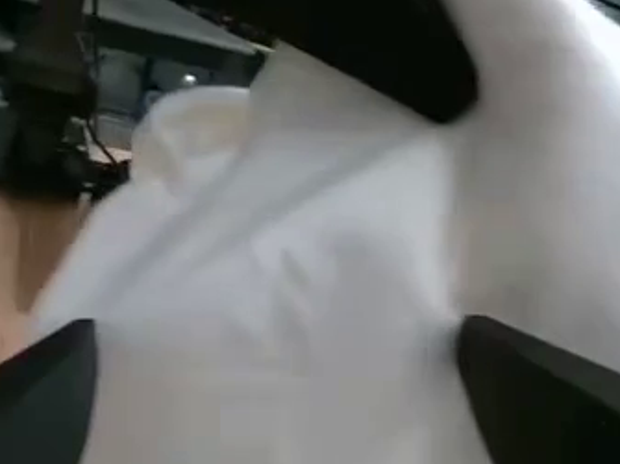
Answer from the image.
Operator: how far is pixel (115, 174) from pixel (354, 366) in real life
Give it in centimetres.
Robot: about 60.5 centimeters
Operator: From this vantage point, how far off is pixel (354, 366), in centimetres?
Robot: about 11.4 centimeters
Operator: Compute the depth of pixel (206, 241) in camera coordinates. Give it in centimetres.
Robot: about 11.7 centimeters
